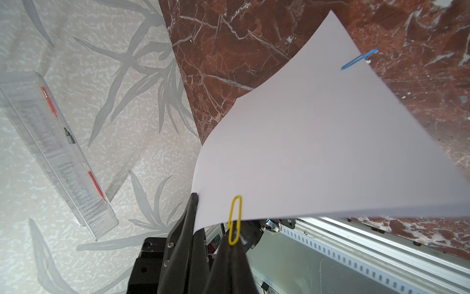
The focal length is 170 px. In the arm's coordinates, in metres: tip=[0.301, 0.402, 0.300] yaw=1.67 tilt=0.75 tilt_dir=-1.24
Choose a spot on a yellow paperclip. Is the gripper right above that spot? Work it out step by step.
Yellow paperclip: at (232, 243)
Spot straight below the gripper: (351, 100)
Offset right in the picture ≈ 0.004 m
Offset up in the picture ≈ 0.011 m (measured parallel to the ground, though from here the point appears below the landing spot)
Picture right, in the arm's axes = (cos(yaw), sin(yaw)) = (cos(1.67), sin(1.67)) = (-0.099, 0.995)
Picture up, in the arm's axes = (-sin(yaw), cos(yaw)) = (-0.995, -0.099)
Move = offset right * picture right + offset up * picture up = 0.004 * (-0.099, 0.995) + 0.011 * (-0.995, -0.099) = (-0.011, 0.003) m
Goal = tip + move = (0.301, 0.402) + (-0.011, 0.003) = (0.290, 0.405) m
Length of the move = sqrt((-0.011)^2 + 0.003^2) = 0.011 m
Lined up (within 0.02 m)? 0.011 < 0.02, so yes
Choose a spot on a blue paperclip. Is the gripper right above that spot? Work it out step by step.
Blue paperclip: at (372, 51)
Spot straight below the gripper: (351, 100)
Offset right in the picture ≈ 0.002 m
Offset up in the picture ≈ 0.066 m
Picture right, in the arm's axes = (cos(yaw), sin(yaw)) = (cos(1.67), sin(1.67)) = (-0.099, 0.995)
Picture up, in the arm's axes = (-sin(yaw), cos(yaw)) = (-0.995, -0.099)
Move = offset right * picture right + offset up * picture up = 0.002 * (-0.099, 0.995) + 0.066 * (-0.995, -0.099) = (-0.066, -0.005) m
Goal = tip + move = (0.301, 0.402) + (-0.066, -0.005) = (0.235, 0.397) m
Length of the move = sqrt((-0.066)^2 + (-0.005)^2) = 0.066 m
Lined up (within 0.02 m)? 0.066 >= 0.02, so no
